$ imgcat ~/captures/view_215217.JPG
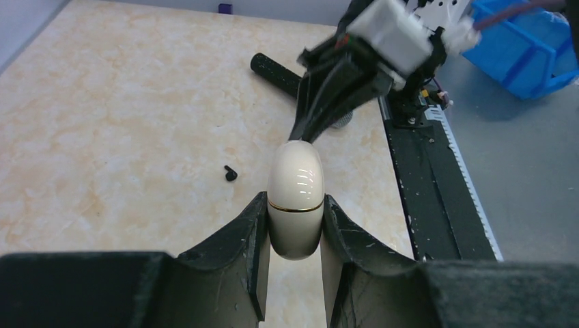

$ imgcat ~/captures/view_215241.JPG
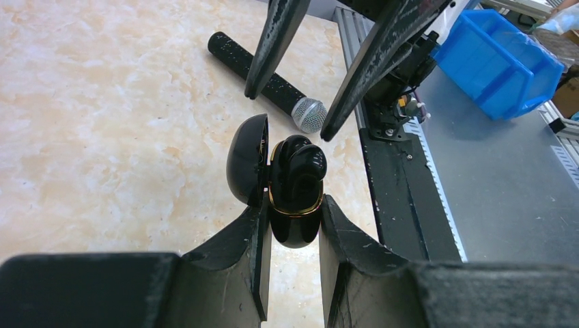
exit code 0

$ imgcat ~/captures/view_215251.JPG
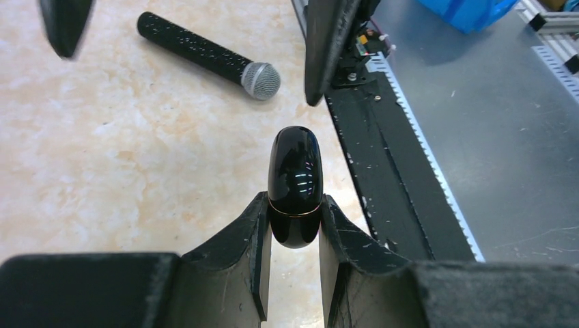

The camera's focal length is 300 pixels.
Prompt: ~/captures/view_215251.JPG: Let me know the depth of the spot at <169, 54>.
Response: ~44.9 cm

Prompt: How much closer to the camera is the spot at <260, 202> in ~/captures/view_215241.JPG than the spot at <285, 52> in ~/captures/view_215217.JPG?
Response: 54.5 cm

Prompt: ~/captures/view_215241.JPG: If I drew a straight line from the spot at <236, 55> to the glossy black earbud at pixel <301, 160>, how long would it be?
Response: ~40.4 cm

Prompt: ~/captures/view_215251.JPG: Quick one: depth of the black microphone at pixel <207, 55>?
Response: ~41.7 cm

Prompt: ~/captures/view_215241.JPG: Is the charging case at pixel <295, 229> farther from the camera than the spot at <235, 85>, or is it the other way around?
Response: The spot at <235, 85>

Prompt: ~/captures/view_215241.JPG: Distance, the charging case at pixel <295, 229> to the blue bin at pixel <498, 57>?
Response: ~65.7 cm

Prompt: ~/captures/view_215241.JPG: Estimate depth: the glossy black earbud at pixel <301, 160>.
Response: ~11.2 cm

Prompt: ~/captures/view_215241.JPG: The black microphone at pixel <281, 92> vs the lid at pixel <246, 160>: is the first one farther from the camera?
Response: Yes

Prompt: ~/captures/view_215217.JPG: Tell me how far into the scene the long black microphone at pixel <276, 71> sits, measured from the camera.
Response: ~56.8 cm

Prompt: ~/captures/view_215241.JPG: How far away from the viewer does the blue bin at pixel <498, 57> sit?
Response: ~57.7 cm

